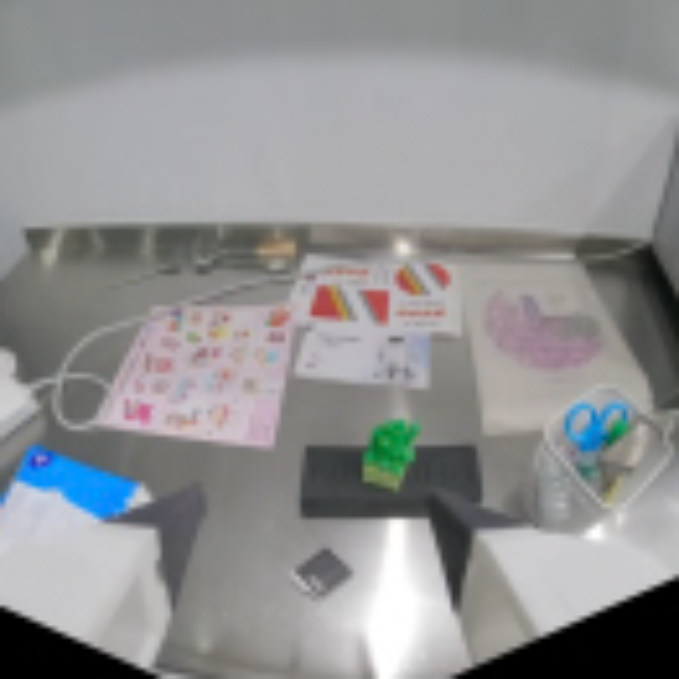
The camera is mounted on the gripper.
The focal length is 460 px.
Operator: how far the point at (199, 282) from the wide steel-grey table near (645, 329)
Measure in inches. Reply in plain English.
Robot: The point at (199, 282) and the wide steel-grey table near (645, 329) sit about 25.7 inches from each other.
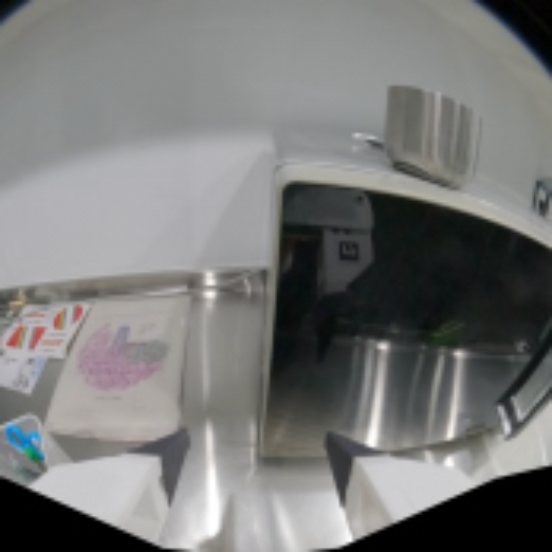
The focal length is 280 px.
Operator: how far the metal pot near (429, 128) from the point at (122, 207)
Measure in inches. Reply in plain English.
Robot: The metal pot near (429, 128) and the point at (122, 207) sit about 19.2 inches from each other.
